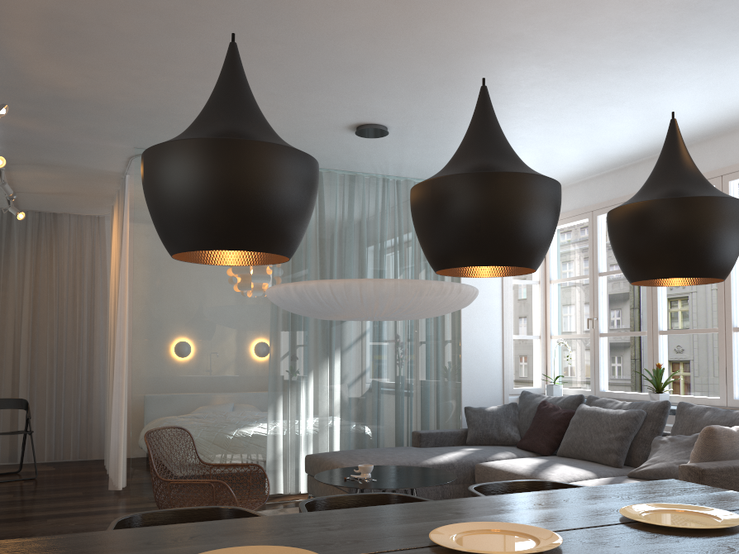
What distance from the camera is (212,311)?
19.0ft

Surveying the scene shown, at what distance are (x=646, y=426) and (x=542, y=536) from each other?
3.29 meters

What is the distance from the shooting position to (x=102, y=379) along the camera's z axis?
8173 millimetres

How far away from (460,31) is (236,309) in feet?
9.98

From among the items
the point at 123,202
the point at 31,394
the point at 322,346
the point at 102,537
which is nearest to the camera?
the point at 102,537

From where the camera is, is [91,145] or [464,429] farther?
[464,429]

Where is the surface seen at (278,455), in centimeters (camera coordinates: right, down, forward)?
(-74, 145, 589)

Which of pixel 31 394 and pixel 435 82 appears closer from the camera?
pixel 435 82

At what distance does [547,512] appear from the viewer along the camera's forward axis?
2.31 m

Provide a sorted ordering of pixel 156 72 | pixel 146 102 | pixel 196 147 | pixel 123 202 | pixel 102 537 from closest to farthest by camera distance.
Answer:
pixel 196 147, pixel 102 537, pixel 156 72, pixel 146 102, pixel 123 202

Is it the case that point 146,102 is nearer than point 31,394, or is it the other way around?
point 146,102

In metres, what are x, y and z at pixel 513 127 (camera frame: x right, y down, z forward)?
(1.01, -1.04, 5.20)

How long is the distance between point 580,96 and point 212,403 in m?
3.50

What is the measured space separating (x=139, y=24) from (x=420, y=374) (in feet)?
12.6

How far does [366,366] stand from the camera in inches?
247

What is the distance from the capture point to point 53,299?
26.4 ft

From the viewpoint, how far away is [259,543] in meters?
1.93

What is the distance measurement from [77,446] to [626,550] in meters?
7.35

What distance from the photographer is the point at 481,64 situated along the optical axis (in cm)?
411

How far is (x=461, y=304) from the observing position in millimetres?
4841

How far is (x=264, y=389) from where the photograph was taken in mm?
5896

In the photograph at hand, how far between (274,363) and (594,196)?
3167 millimetres

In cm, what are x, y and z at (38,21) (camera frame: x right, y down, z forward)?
(-159, -122, 362)
